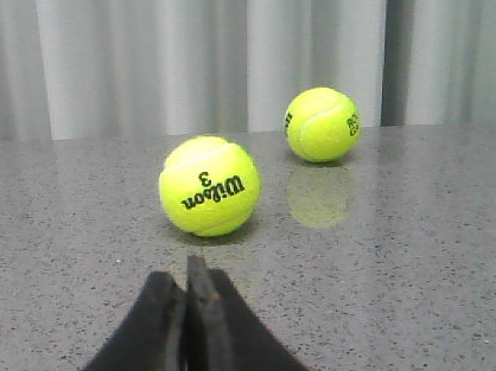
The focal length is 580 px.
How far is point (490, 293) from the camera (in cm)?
31.0
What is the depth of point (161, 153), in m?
0.608
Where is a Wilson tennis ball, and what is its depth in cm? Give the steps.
Position in the image: (209, 186)
Edge pixels: (159, 187), (260, 187)
Apparent span = 260 - 159 = 101 px
True span ≈ 6.7 cm
Depth = focal length · true span / apparent span = 580 · 6.7 / 101 = 38.5 cm
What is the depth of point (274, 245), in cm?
38.0
